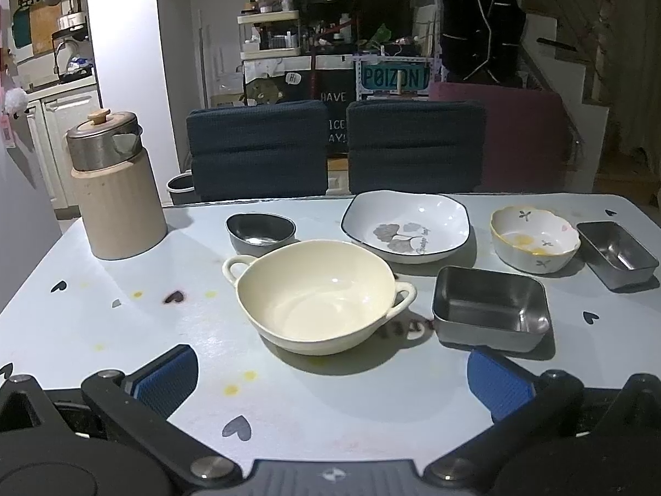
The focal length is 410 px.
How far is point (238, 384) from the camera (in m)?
0.411
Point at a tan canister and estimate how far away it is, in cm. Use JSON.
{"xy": [113, 178], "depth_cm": 54.9}
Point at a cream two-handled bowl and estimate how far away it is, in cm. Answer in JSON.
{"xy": [317, 297], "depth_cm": 52.6}
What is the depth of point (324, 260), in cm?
53.2
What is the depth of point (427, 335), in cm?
46.6
